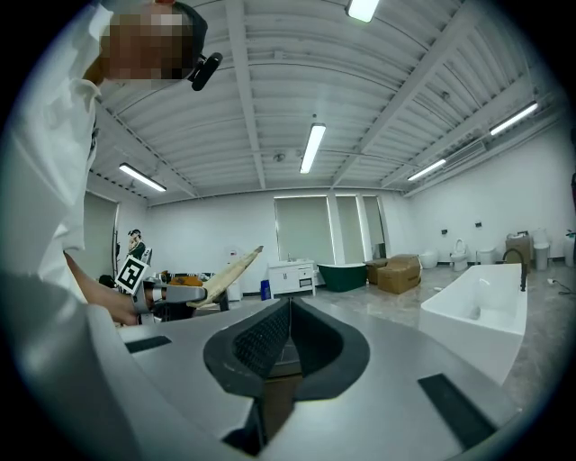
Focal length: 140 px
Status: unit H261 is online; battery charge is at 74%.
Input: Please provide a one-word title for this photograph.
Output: Showroom
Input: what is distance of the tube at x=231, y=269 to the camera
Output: 0.27 m.
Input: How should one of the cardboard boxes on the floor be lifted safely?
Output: Support it from underneath with both hands.
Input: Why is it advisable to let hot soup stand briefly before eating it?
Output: Allowing it to cool reduces the risk of burning one's mouth.
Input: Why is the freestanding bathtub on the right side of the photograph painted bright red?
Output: It is white, not red.
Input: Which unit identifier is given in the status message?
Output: H261
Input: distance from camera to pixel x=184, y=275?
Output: 2.98 m.
